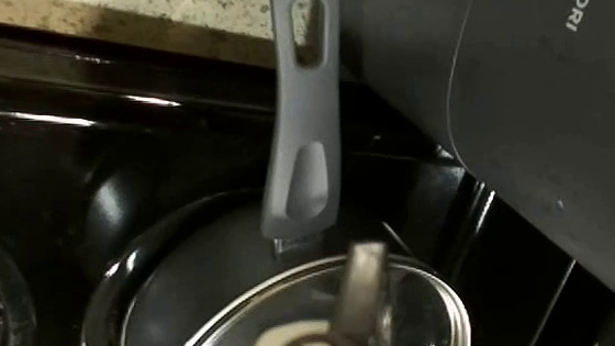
Comparing point x=121, y=33 with the air fryer @ x=569, y=21, the nearer to the camera is the air fryer @ x=569, y=21.
Comparing point x=465, y=344 with point x=606, y=54, the nearer to the camera is point x=606, y=54.
Comparing point x=569, y=225 with point x=24, y=209, the nearer to the camera is point x=569, y=225.
Comparing point x=579, y=73 with point x=461, y=156, the nearer to the camera is point x=579, y=73.
A string stretched from point x=569, y=225 to the air fryer @ x=569, y=21 would measure 3.4 inches.
Measured point to point, point x=461, y=156 and point x=579, y=73 are 4.2 inches apart.
In the real scene, point x=606, y=54 and point x=465, y=344 are separated by 9.7 inches, point to point.
Point x=24, y=209 lies at a distance from point x=121, y=33 of about 4.3 inches.
